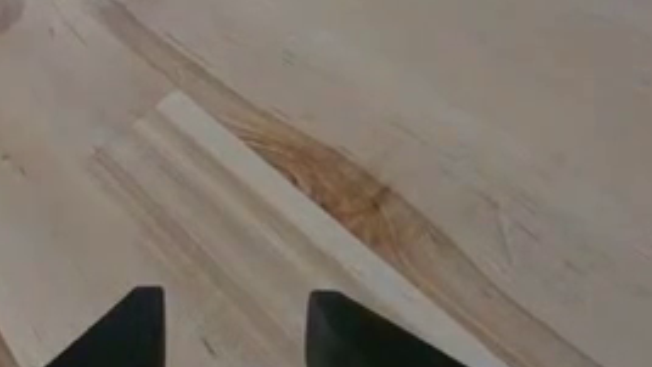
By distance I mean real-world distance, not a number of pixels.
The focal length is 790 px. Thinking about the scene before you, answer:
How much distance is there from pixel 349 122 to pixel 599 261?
3.05 inches

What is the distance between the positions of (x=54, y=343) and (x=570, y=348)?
12.9cm

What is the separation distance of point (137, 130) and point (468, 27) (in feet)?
0.349

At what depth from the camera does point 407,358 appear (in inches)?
3.34

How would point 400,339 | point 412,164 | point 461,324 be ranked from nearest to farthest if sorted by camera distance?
point 400,339
point 461,324
point 412,164

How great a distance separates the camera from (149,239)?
0.732ft

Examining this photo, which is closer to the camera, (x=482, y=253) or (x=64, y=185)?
(x=482, y=253)

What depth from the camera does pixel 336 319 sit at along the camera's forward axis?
9.6 centimetres

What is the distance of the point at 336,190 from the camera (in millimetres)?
219

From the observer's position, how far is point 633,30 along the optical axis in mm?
230

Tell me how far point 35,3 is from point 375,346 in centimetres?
27.8

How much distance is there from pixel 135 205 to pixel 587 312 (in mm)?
125

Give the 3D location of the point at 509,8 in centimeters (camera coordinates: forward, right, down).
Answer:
(24.6, 5.2, -5.1)

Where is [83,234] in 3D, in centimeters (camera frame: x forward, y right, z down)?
(23.1, -7.4, 1.6)

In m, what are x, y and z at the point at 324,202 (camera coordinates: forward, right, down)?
(0.218, -0.001, 0.005)

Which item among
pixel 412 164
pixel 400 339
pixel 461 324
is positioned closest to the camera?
pixel 400 339

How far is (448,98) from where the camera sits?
0.230 m

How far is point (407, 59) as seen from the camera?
0.243m

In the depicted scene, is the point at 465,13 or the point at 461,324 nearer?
the point at 461,324

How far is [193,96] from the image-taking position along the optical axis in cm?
25.6

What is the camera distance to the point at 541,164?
21.0 cm

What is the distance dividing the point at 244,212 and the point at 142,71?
0.080 metres
